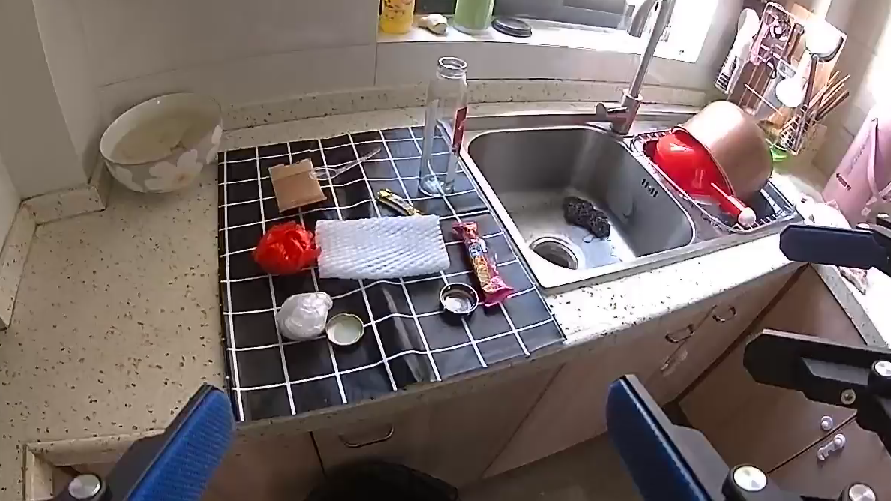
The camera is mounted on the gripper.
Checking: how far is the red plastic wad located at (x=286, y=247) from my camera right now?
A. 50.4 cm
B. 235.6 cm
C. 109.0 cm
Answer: A. 50.4 cm
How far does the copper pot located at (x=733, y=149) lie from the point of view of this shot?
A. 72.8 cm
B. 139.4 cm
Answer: A. 72.8 cm
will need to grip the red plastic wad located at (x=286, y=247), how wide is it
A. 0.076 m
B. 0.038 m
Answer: A. 0.076 m
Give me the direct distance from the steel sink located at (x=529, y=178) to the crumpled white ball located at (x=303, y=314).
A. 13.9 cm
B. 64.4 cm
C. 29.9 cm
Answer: B. 64.4 cm
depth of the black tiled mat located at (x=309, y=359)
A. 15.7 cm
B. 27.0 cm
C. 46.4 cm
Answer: C. 46.4 cm
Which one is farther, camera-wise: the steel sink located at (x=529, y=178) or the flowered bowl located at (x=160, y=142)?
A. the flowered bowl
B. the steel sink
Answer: B. the steel sink
